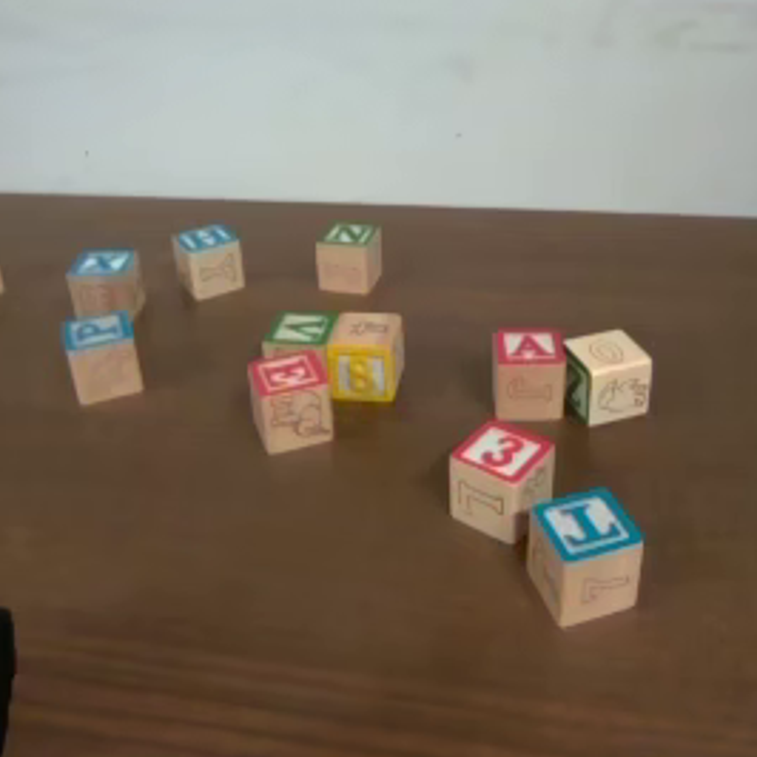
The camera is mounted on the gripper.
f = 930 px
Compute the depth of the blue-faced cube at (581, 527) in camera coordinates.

12.4 inches

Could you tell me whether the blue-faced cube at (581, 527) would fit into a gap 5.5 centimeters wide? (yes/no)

yes

